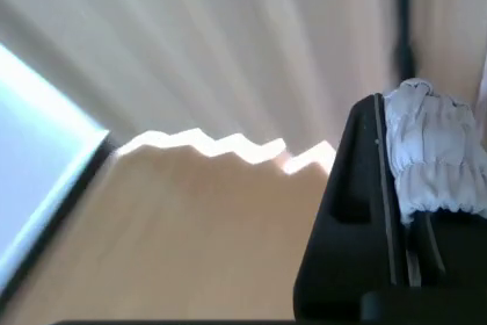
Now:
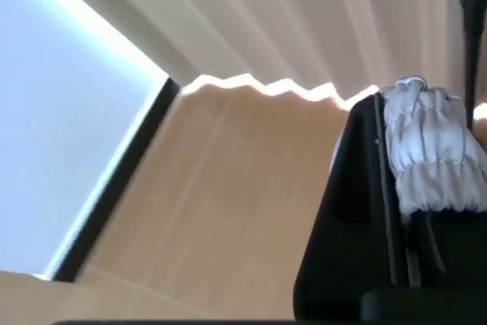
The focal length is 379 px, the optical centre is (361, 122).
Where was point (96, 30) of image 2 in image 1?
[24, 87]
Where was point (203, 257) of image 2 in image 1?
out of view
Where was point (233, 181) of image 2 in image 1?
[170, 247]
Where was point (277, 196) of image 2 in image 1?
[218, 262]
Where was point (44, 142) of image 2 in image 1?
out of view
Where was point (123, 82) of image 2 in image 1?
[50, 142]
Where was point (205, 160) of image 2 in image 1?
[139, 225]
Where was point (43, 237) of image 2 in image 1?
out of view
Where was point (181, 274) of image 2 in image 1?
out of view
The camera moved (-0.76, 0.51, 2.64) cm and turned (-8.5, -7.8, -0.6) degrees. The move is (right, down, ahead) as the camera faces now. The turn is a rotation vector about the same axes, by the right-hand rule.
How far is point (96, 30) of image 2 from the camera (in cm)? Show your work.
Same point in image 1: (24, 87)
Lens distortion: too large to triangulate
Estimated depth ≈ 123.2 cm
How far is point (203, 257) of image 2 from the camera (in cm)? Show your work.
Same point in image 1: out of view, so can't triangulate
Estimated depth ≈ 127.7 cm
